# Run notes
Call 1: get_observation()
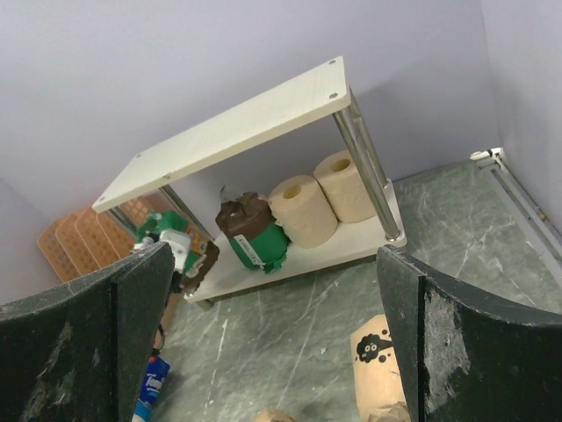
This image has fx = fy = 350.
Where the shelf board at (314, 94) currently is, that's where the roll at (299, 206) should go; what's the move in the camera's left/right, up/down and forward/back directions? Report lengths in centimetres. 1.8 centimetres right; 16.6 centimetres up; 13.5 centimetres back.
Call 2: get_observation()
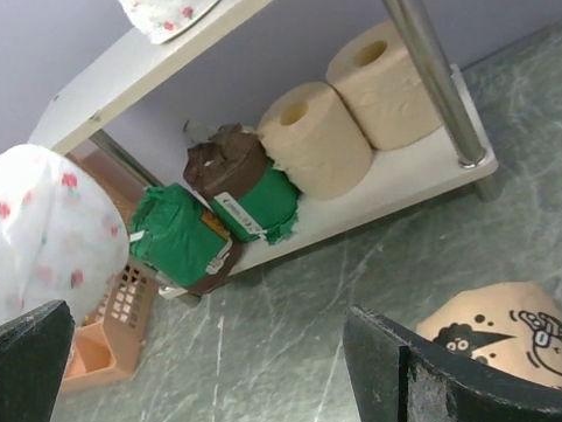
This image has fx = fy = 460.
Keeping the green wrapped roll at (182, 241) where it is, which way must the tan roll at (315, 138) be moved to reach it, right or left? Left.
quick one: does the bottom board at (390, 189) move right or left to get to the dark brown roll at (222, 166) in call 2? Left.
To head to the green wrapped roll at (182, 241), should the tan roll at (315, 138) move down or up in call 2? Down.
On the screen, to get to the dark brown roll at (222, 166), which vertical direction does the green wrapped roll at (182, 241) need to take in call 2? Up.
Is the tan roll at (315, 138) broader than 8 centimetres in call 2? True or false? True.
